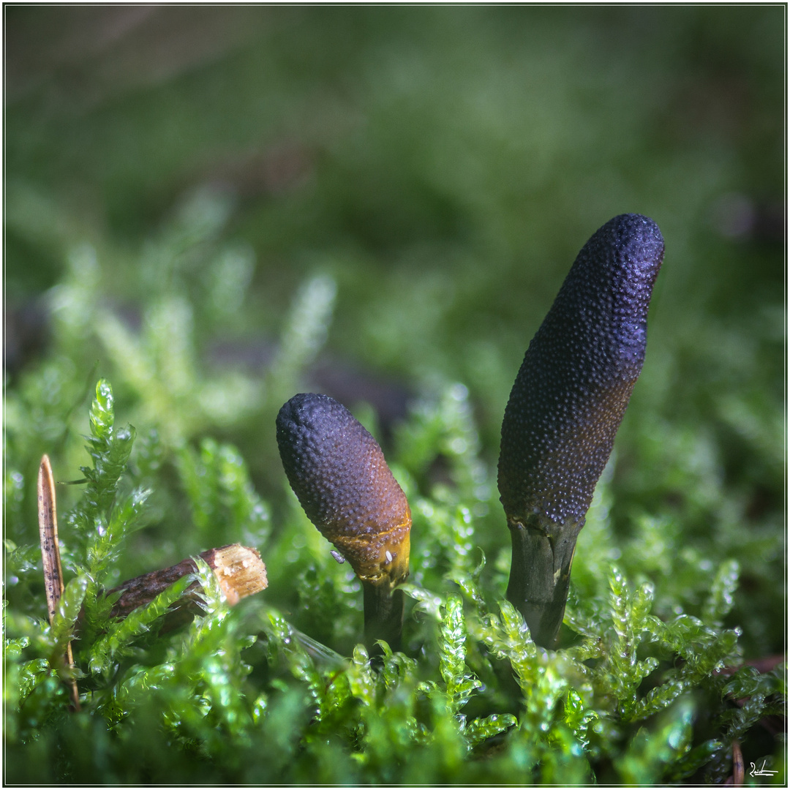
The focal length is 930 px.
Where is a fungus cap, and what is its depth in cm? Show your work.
Location: (578, 377)
Endpoints: (524, 524), (635, 214)
Span in the image = √((635 − 524)² + (524 − 214)²) = 329 px
Real span ≈ 2.5 cm
Distance = focal length × real span ÷ span in the image = 930 × 2.5 ÷ 329 = 7.1 cm
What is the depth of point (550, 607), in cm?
7.9
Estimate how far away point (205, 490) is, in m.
0.10
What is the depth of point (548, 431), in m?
0.07
